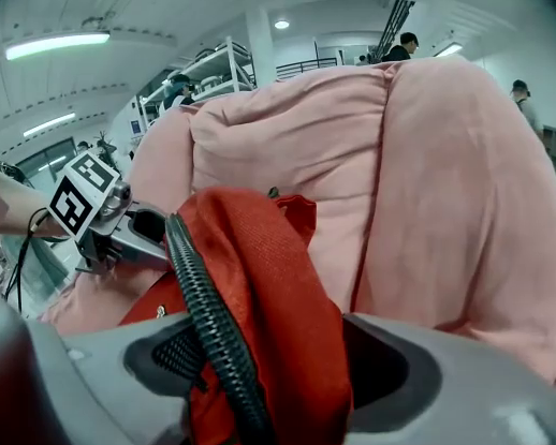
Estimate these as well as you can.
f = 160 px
How far away from the viewer does point (332, 149) sit?
a: 9.8cm b: 19.5cm
-> b: 19.5cm
How far does the camera sit from point (331, 231)?
a: 19.9cm b: 30.1cm
-> a: 19.9cm
Is point (192, 173) less than 18cm from the camera?
a: No b: Yes
-> a: No
Quick one: point (266, 114) or point (382, 241), which is farther out from the camera?
a: point (266, 114) b: point (382, 241)
-> a: point (266, 114)
